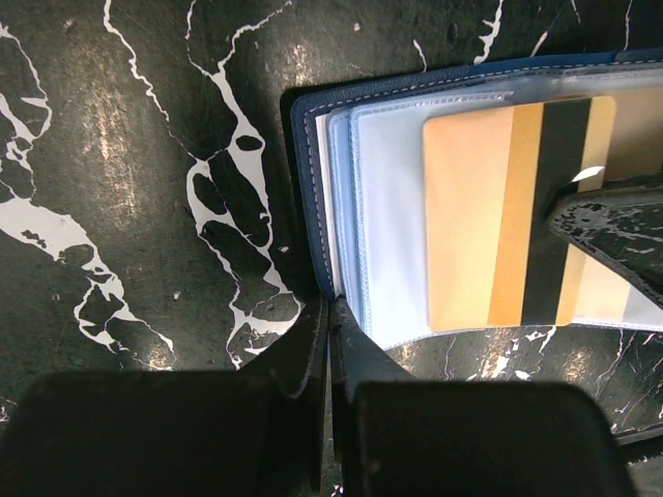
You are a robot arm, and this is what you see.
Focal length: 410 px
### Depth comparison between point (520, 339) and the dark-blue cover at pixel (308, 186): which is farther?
point (520, 339)

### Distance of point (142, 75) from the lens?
0.102 metres

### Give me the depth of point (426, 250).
0.138 metres

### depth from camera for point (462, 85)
0.121 metres

